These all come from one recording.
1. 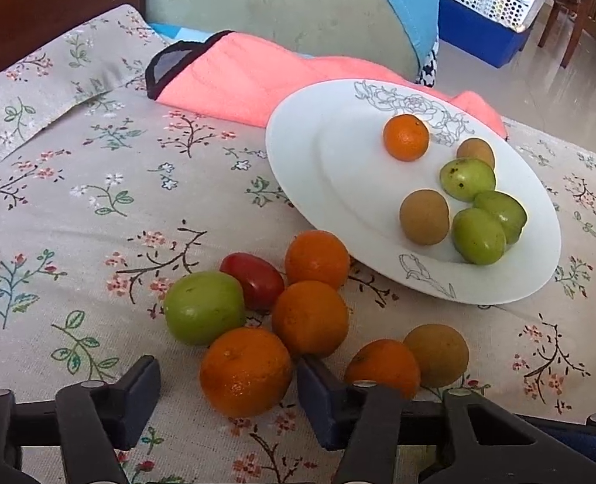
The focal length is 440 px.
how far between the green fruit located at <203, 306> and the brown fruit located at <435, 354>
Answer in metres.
0.10
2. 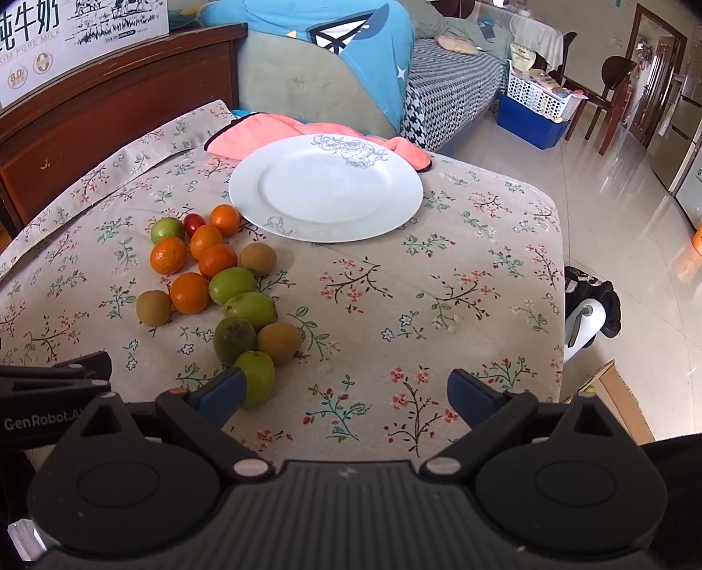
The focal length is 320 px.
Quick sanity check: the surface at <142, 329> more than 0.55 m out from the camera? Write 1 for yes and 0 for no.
0
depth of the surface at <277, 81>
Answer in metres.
0.48
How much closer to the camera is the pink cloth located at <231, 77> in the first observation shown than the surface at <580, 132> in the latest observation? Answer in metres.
1.60
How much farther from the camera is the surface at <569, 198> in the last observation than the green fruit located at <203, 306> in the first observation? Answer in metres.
0.96
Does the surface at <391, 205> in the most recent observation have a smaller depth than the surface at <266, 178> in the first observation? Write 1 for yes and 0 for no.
0
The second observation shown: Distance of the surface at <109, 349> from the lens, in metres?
0.20
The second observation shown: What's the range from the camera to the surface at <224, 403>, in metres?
0.11
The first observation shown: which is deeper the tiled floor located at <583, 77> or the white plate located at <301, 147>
tiled floor
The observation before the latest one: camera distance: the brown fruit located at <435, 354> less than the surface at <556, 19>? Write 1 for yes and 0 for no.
1
